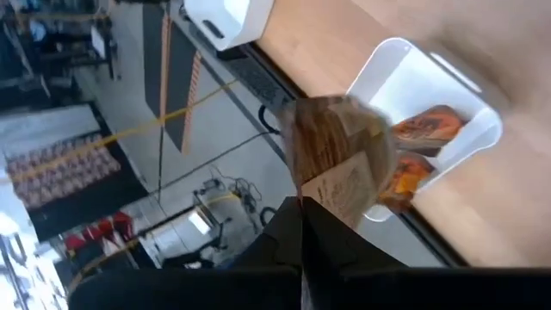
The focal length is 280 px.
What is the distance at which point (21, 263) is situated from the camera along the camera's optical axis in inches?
136.05

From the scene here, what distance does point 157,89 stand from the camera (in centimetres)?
318.9

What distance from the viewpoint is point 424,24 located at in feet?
1.013

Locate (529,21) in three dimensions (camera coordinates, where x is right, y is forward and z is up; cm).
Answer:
(22.6, 24.9, 12.3)

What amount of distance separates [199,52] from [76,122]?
389.1 centimetres

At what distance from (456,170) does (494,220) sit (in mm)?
71

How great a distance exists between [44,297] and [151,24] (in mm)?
3498

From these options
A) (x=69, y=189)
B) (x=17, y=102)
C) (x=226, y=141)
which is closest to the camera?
(x=226, y=141)

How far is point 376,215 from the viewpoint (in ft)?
1.163

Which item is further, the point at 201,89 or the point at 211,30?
the point at 201,89

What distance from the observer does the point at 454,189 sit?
0.350m

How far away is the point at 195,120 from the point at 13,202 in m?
3.090

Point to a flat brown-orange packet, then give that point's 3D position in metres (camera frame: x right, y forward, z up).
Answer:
(339,168), at (0.028, 0.127, -0.005)

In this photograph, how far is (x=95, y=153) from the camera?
17.316ft

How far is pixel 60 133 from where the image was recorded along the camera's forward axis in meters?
4.734

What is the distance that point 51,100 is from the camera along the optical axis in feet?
13.867

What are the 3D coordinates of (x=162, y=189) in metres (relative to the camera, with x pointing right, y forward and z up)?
(-1.876, 4.525, -0.502)
